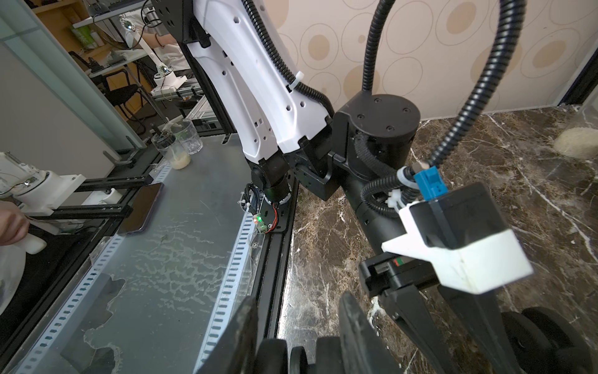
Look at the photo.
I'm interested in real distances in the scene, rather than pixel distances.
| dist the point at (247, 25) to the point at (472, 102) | 0.211 m |
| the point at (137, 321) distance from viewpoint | 0.410 m |
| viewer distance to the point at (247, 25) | 0.216 m |
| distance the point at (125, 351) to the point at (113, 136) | 2.655 m |
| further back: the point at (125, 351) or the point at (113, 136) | the point at (113, 136) |
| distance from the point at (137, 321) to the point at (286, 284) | 0.301 m |
